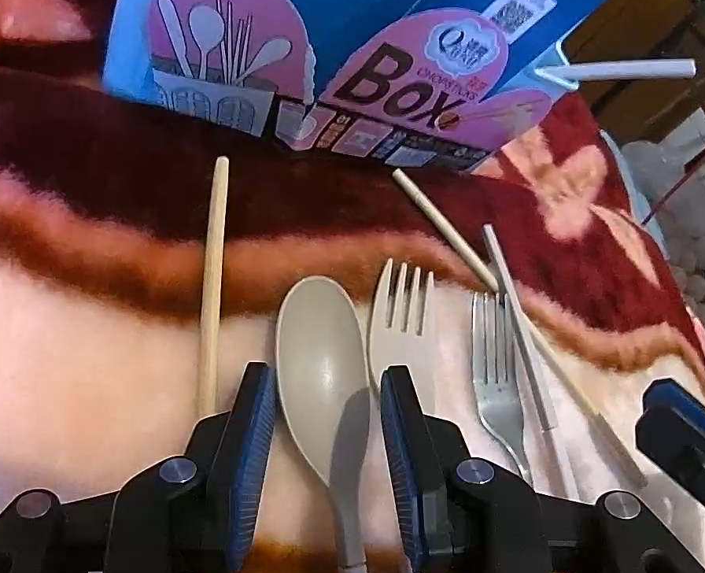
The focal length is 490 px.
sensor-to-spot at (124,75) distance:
14.4 cm
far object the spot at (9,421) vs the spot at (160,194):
the spot at (160,194)
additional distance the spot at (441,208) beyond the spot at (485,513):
13.2 cm
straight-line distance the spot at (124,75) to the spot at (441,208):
13.7 cm
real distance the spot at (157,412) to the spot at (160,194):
6.5 cm
